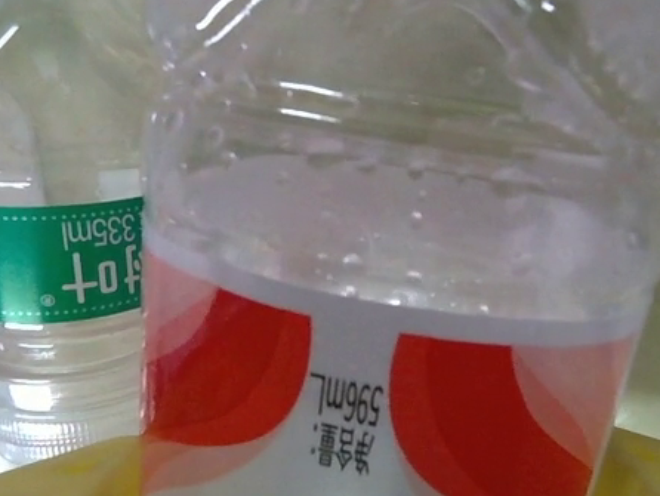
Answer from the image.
* **estimated depth of the red-white label bottle at (391, 322):** 0.06 metres.
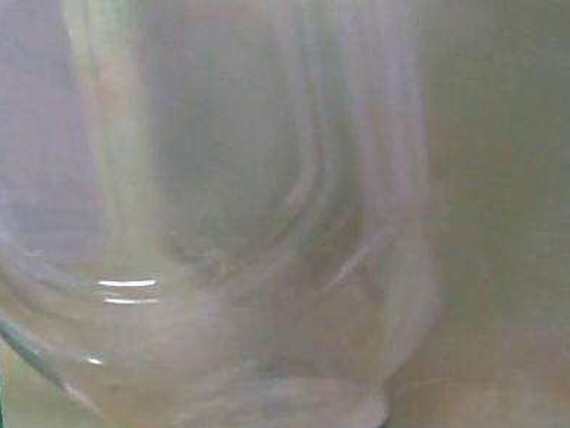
* **estimated depth of pixel (180, 264):** 0.12 metres.
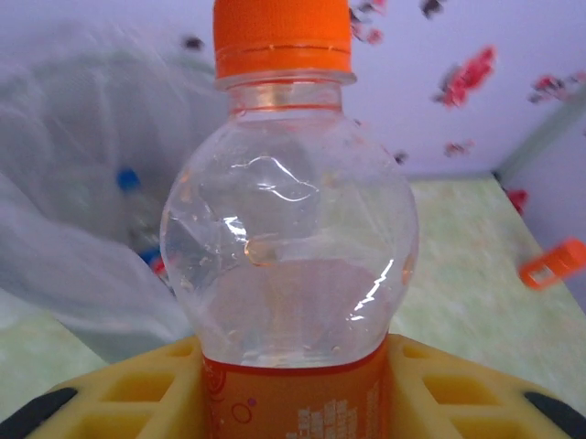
* **estimated depth of the upright orange-capped bottle at (291, 247):** 0.07 metres.
